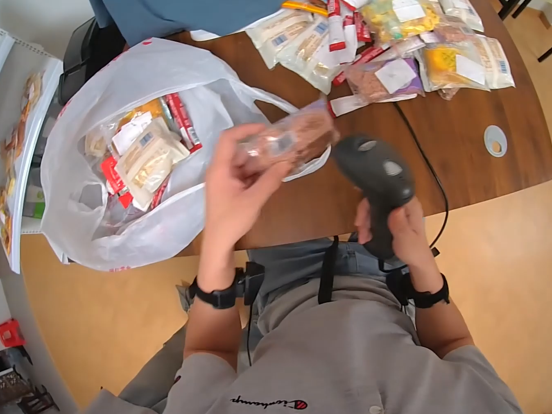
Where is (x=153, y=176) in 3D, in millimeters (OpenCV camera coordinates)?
(-201, -47, 374)

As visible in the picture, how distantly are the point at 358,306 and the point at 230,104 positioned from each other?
15.41 inches

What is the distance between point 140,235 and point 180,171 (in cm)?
13.8

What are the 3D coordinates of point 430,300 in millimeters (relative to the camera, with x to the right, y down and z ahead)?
(232, 147, 310)

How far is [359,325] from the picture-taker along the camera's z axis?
323 millimetres

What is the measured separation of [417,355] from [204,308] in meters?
0.311

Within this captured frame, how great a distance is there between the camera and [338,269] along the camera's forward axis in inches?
18.81

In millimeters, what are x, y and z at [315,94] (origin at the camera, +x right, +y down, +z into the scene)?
(62, -180, 370)

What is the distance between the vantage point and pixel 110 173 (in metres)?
0.399

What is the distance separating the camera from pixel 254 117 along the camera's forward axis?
1.257ft

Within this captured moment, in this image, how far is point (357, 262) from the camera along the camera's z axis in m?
0.465

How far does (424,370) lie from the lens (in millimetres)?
209

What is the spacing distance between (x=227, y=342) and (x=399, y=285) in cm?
29.8

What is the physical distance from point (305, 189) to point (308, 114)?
13.1 centimetres

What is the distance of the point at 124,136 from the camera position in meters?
0.374

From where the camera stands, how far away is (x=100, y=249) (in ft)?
1.209

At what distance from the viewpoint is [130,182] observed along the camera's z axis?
36.1cm
